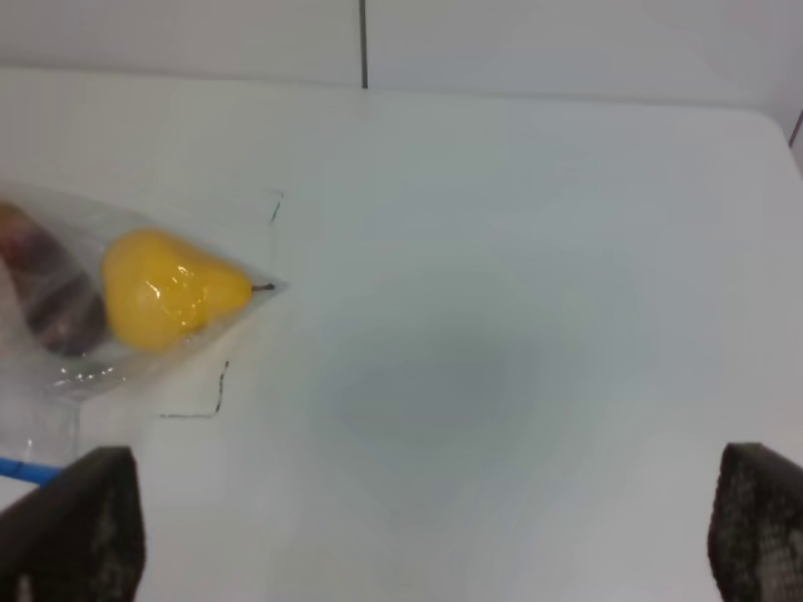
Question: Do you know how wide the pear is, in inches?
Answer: roughly 3 in

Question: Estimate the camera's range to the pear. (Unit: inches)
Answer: roughly 19 in

